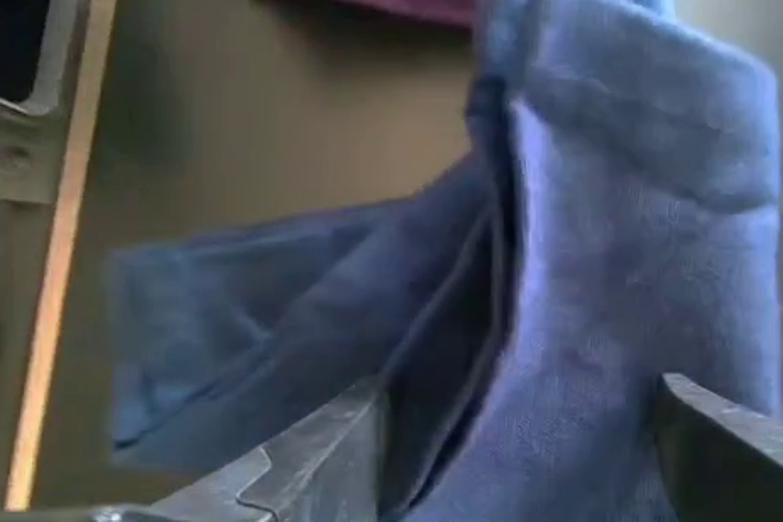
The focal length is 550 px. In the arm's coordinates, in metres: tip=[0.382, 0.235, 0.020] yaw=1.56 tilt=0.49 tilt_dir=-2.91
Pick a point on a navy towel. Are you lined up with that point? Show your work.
Navy towel: at (562, 277)
Going straight down, the gripper lands at: (527, 400)
Offset right in the image ≈ 0.008 m
Offset up in the image ≈ 0.023 m
Image right, in the arm's axes = (cos(yaw), sin(yaw)) = (cos(1.56), sin(1.56)) = (0.011, 1.000)
Image up, in the arm's axes = (-sin(yaw), cos(yaw)) = (-1.000, 0.011)
Move = offset right × image right + offset up × image up = 0.008 × (0.011, 1.000) + 0.023 × (-1.000, 0.011) = (-0.023, 0.008) m
Target = tip + move = (0.382, 0.235) + (-0.023, 0.008) = (0.359, 0.243) m
Length of the move = √((-0.023)² + 0.008²) = 0.024 m
Lined up (within 0.02 m)? 0.024 ≥ 0.02, so no
